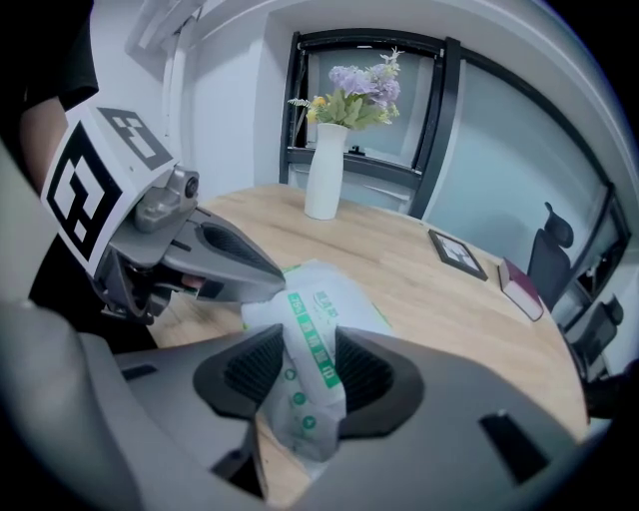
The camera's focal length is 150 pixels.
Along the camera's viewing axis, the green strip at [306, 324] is 0.12 m out.
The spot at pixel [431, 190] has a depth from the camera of 0.64 m.
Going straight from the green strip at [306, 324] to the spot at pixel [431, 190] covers 0.91 m.
